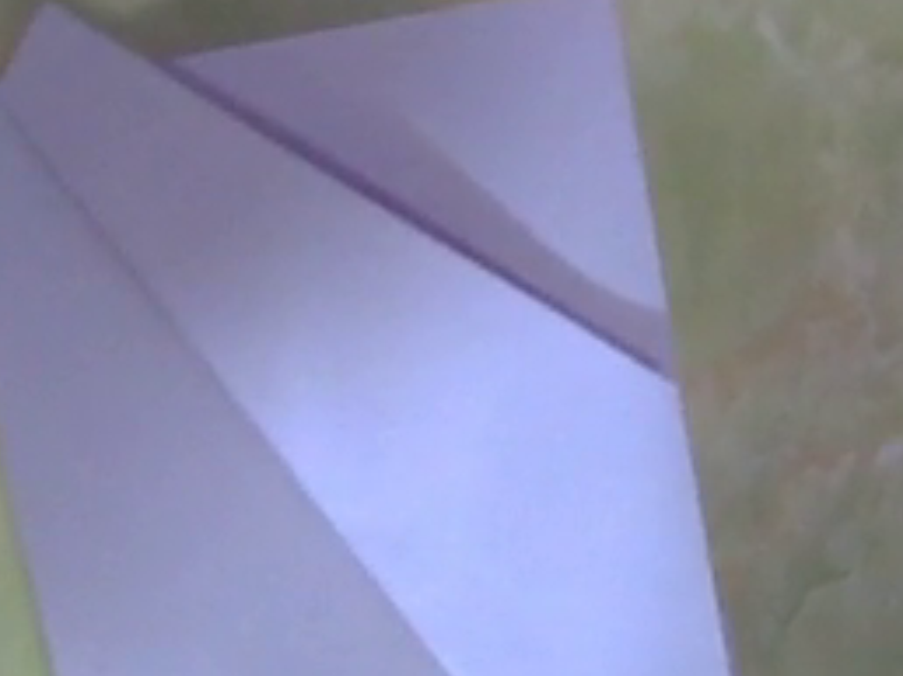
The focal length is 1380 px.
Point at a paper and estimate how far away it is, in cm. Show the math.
Location: (320, 302)
Edge pixels: (42, 619), (697, 505)
Apparent size = √((697 − 42)² + (619 − 505)²) = 665 px
Physical size ≈ 9.0 cm
Distance = focal length × physical size ÷ apparent size = 1380 × 9.0 ÷ 665 = 18.7 cm
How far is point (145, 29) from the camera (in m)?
0.189
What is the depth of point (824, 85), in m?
0.314
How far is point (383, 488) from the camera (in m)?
0.190
